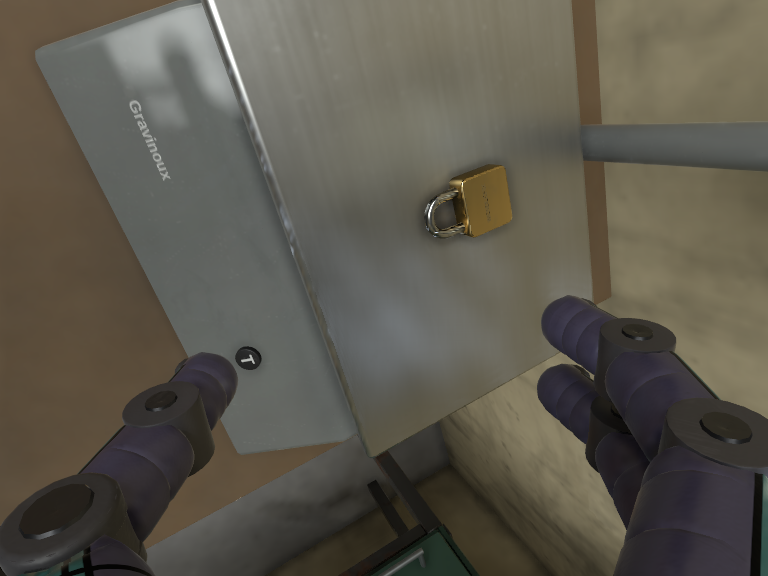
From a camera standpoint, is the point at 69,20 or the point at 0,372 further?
the point at 0,372

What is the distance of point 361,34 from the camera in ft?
0.843

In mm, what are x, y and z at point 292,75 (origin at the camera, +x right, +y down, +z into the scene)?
(-48, -112, 248)

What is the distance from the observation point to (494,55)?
0.968 feet

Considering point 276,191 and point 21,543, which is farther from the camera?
point 276,191

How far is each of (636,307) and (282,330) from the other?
1.668 ft

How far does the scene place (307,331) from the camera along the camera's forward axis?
1.038 ft

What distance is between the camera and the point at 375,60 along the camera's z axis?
264mm

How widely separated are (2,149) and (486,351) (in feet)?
1.147

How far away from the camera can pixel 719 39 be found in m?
0.417

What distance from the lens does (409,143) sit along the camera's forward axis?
287mm

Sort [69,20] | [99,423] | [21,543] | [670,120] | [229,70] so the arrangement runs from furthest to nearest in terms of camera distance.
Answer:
[670,120], [99,423], [69,20], [229,70], [21,543]

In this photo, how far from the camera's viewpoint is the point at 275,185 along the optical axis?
0.261m

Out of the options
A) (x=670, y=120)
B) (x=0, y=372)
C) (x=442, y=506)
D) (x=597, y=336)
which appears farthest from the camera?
(x=442, y=506)

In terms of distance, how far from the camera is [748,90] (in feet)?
1.353

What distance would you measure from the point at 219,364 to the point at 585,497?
3.388 ft

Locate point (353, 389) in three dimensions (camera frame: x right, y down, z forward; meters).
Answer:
(-0.021, 0.070, 0.321)

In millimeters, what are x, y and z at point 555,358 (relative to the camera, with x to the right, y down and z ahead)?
(306, 126, 838)

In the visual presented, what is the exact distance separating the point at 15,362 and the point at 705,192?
2.043ft

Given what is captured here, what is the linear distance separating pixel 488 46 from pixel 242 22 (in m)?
0.149

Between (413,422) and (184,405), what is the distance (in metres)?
0.293

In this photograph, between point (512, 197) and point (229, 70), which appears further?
point (512, 197)

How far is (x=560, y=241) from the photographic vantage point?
36.5 centimetres
